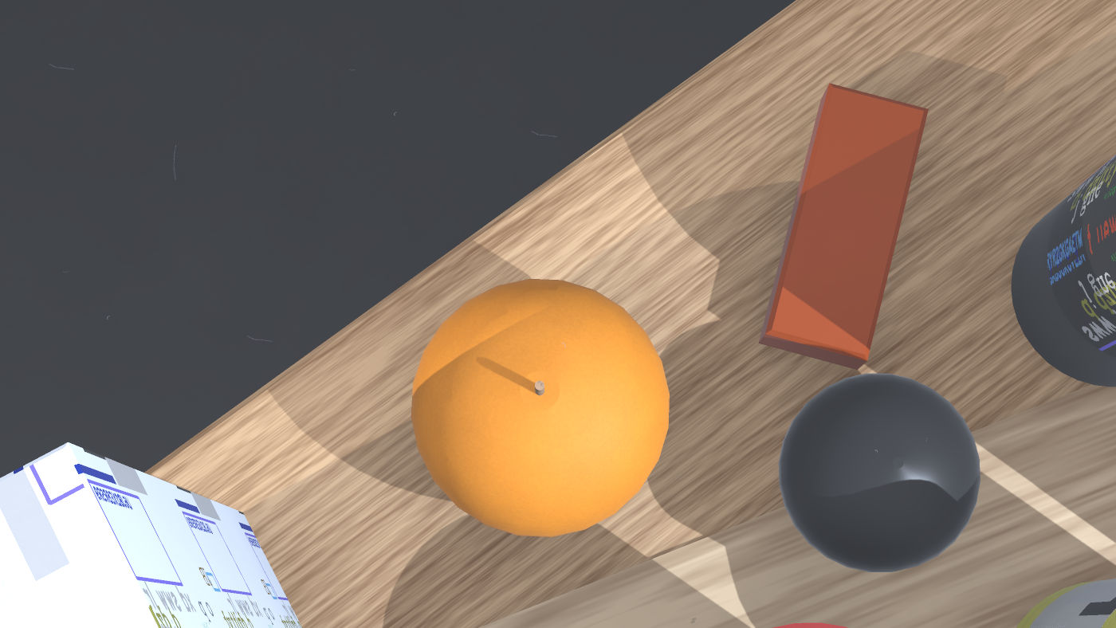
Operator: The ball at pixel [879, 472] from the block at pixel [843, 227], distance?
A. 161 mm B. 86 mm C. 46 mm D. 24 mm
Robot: B
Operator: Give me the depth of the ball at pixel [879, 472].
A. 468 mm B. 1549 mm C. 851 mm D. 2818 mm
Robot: A
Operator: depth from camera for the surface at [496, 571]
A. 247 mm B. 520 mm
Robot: B
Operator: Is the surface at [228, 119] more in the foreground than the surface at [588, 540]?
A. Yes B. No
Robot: B
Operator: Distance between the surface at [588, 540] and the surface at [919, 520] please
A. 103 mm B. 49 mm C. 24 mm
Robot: A
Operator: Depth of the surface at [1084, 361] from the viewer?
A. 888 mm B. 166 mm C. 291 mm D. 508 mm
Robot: D
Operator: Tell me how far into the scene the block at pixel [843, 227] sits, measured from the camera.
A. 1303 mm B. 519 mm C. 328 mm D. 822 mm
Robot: B
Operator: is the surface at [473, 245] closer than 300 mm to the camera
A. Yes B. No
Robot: B
